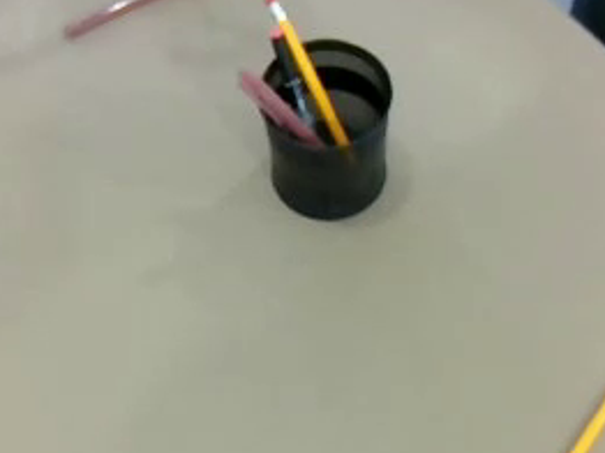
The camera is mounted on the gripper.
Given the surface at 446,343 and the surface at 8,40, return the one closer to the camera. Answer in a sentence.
Between the surface at 446,343 and the surface at 8,40, the one that comes first in depth is the surface at 446,343.
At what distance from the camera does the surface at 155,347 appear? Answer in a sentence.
The distance from the camera to the surface at 155,347 is 553 mm.
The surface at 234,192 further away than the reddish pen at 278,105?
Yes.
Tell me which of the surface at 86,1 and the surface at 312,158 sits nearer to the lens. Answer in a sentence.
Between the surface at 312,158 and the surface at 86,1, the nearer to the camera turns out to be the surface at 312,158.
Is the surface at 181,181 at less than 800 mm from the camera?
Yes.
